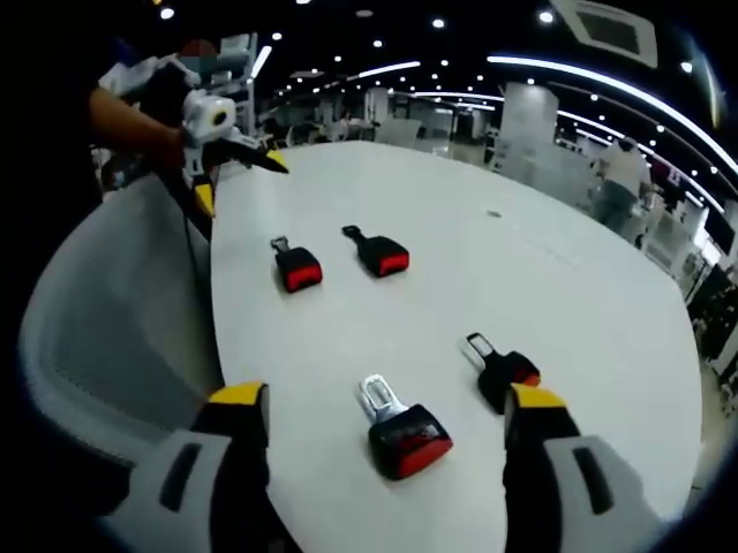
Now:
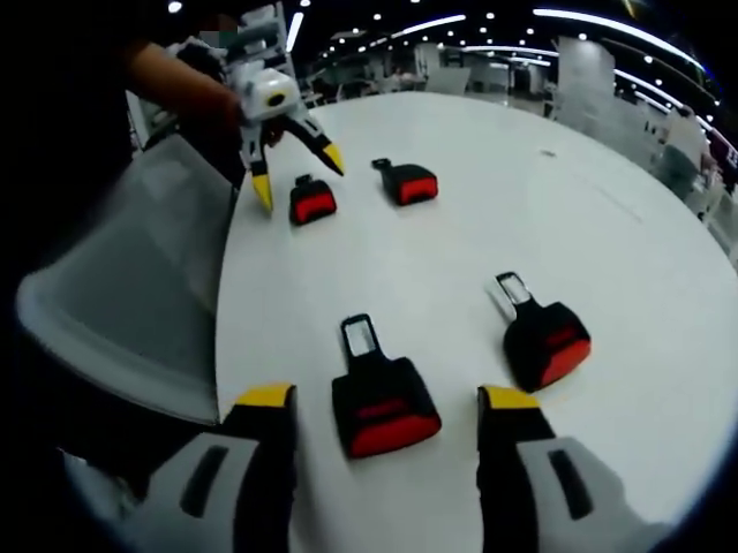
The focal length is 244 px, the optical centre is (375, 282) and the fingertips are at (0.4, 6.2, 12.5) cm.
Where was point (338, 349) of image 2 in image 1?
[360, 408]
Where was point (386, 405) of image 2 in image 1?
[417, 436]
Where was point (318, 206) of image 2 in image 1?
[307, 276]
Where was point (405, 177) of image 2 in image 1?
[382, 253]
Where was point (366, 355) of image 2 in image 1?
[386, 407]
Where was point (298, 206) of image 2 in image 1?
[289, 276]
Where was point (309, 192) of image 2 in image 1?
[297, 262]
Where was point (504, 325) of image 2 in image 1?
[476, 373]
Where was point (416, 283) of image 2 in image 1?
[405, 346]
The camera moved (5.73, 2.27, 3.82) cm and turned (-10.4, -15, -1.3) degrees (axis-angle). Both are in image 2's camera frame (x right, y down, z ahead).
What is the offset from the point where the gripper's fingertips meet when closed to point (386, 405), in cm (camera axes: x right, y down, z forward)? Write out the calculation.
Match in image 1: (417, 436)
Lens distortion: large, but it mostly cancels out here
Corrected for the turn = (417, 436) rotated by (10.4, 15, 1.3) degrees = (477, 390)
Shift in x = 477 - 386 = 91 px
Pixels from centre = 477 - 375 = 102 px
Depth = (focal length * move right - pixels from centre * move ahead) / shift = (244 * 5.73 - 102 * 3.82) / 91 = (1398.12 - 389.64) / 91 = 1008.48 / 91 = 11.1 cm
Right of the camera ≈ 0.6 cm
Down from the camera ≈ 6.2 cm
From the fingertips = (right, down, depth) - fingertips = (0.6, 6.2, 11.1) - (0.4, 6.2, 12.5) = (0.2, 0.0, -1.4) cm
Is that point where the fingertips would close? yes
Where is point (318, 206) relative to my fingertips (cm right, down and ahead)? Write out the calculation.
Match in image 1: (307, 276)
Lens distortion: small
Corrected for the turn = (307, 276) rotated by (10.4, 15, 1.3) degrees = (373, 231)
Shift in x = 373 - 318 = 55 px
Pixels from centre = 373 - 375 = -2 px
Depth = (focal length * move right - pixels from centre * move ahead) / shift = (244 * 5.73 - (-2) * 3.82) / 55 = (1398.12 - (-7.64)) / 55 = 1405.76 / 55 = 25.6 cm
Right of the camera ≈ -6.3 cm
Down from the camera ≈ -8.4 cm
From the fingertips = (right, down, depth) - fingertips = (-6.3, -8.4, 25.6) - (0.4, 6.2, 12.5) = (-6.7, -14.6, 13.1) cm
Is that point where the fingertips would close? no
